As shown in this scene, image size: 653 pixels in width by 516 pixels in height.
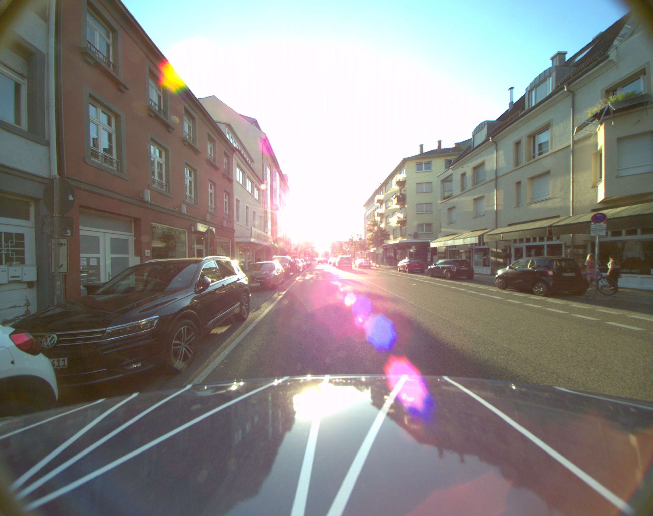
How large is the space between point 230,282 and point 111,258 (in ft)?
17.5

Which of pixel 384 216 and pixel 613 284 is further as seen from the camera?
pixel 384 216

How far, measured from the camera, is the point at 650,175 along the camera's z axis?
30.0 feet

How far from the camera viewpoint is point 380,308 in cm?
724

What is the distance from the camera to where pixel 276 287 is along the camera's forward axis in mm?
12100

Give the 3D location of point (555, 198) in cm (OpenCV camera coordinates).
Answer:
(1290, -349, 1298)

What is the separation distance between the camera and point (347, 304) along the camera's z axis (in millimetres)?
8009

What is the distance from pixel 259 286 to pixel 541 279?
39.0 feet

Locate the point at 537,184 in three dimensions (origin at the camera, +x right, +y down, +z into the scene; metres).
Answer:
(13.06, -4.73, 14.28)

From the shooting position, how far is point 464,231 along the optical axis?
830 inches

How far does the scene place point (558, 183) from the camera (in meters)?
12.8

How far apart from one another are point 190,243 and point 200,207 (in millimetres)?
2322

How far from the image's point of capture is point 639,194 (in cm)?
934

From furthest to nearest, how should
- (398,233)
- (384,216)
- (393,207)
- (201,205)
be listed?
(384,216), (393,207), (398,233), (201,205)

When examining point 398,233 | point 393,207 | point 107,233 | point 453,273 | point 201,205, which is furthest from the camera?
point 393,207

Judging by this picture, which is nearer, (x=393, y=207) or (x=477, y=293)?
(x=477, y=293)

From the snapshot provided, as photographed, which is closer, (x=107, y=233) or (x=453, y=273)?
(x=107, y=233)

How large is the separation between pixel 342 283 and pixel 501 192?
13677 mm

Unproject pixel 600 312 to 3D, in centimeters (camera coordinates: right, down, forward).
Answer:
(832, 158, 698)

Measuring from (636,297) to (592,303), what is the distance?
294 centimetres

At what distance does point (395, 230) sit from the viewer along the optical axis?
40.3m

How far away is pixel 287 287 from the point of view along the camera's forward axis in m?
13.4

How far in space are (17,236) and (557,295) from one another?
53.0 ft
